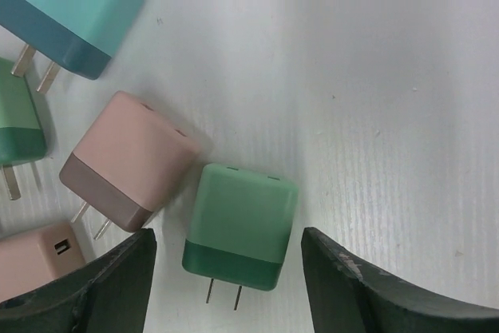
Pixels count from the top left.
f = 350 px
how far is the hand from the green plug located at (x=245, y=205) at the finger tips about 0.8 inches
